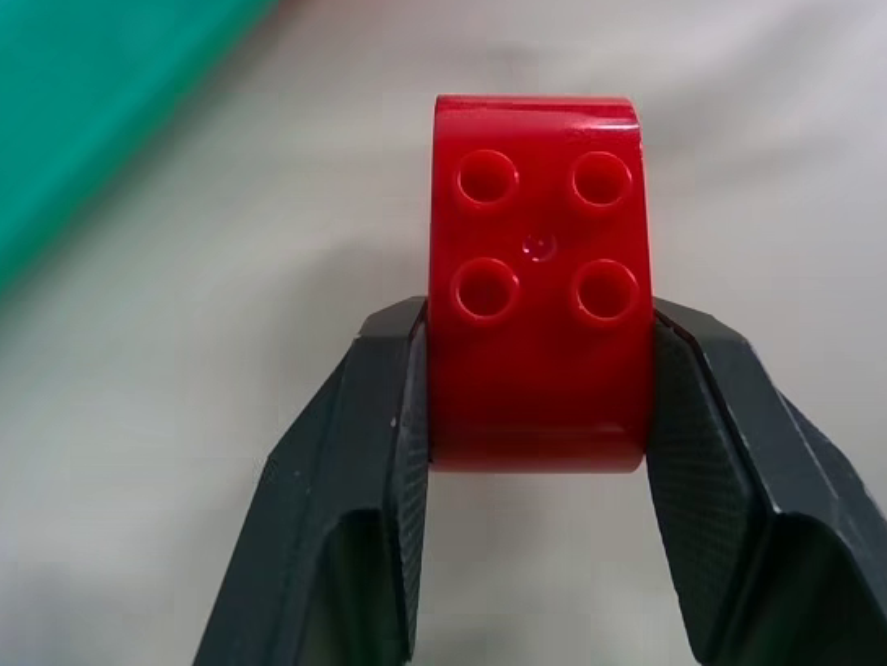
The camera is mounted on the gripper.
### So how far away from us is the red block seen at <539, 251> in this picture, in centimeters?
~9.0 centimeters.

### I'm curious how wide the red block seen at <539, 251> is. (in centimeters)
~3.0 centimeters.

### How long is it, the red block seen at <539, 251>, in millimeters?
~55 millimeters.

